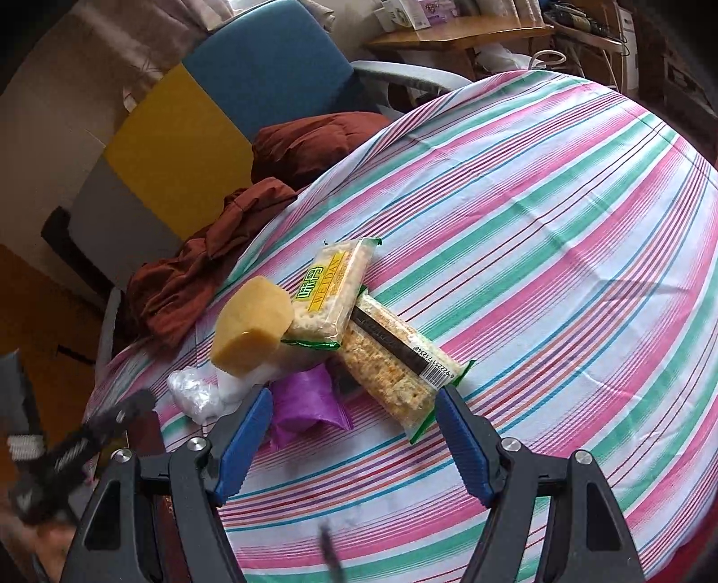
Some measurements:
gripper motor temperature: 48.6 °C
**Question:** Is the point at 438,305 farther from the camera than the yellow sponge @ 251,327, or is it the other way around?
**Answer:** The point at 438,305.

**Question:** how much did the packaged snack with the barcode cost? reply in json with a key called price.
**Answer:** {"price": "can't tell from the photo"}

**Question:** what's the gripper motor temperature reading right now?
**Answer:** the gripper motor is reading 48.6 °C.

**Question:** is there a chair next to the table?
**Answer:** yes, there's a chair beside the table.

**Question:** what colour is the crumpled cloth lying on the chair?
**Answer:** it's a reddish brown.

